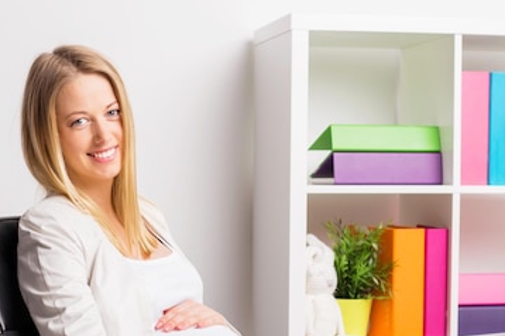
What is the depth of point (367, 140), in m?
2.795
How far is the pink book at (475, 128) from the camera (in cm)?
283.4
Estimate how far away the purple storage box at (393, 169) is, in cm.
278.5
